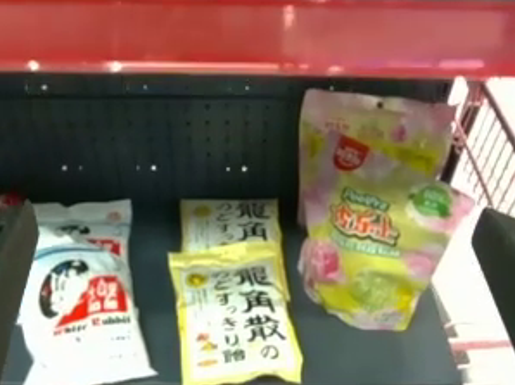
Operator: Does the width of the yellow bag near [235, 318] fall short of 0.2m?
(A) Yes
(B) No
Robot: (A)
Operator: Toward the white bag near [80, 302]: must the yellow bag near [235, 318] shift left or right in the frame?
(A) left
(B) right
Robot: (A)
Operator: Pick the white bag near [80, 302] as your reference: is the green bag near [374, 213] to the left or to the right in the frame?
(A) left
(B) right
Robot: (B)
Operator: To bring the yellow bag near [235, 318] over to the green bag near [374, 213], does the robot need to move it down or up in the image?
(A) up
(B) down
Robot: (A)
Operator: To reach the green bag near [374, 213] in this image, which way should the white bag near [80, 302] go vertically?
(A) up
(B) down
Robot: (A)
